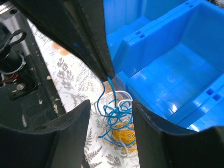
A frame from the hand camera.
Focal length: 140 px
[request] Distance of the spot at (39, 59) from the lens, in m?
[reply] 0.400 m
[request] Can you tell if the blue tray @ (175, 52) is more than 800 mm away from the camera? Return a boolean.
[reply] false
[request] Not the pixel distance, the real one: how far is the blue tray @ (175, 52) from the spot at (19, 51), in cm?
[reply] 44.4 cm
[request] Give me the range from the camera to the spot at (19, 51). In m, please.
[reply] 0.403 m
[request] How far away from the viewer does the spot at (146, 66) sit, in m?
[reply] 0.345 m
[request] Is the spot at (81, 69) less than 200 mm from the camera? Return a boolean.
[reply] false
